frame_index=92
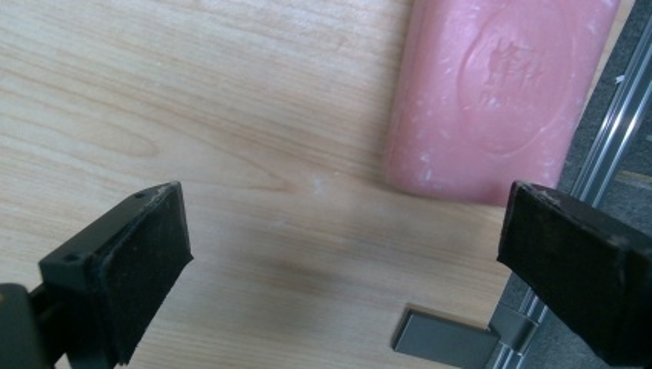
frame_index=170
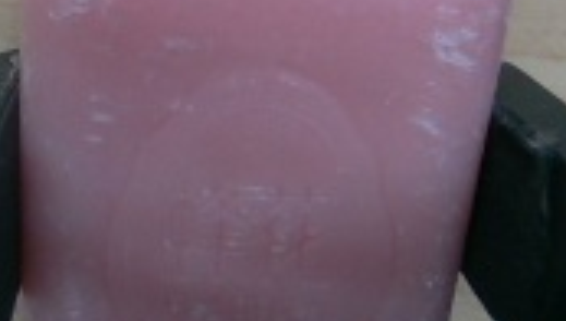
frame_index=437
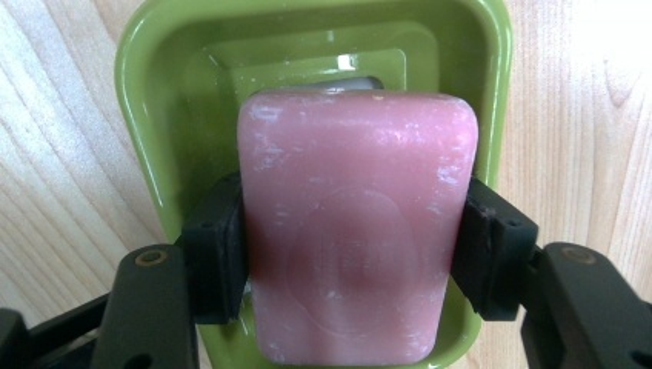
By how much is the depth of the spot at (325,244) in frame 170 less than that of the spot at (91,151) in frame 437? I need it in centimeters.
2.6 centimetres
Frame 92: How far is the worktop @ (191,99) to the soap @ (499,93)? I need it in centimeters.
9.4 centimetres
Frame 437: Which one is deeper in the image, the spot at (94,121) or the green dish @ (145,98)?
The spot at (94,121)
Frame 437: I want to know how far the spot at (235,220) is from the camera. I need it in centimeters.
7.6 centimetres
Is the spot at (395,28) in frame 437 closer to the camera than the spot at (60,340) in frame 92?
No
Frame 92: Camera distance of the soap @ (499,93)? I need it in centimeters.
9.1 centimetres
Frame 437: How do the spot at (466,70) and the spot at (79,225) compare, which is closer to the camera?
The spot at (466,70)
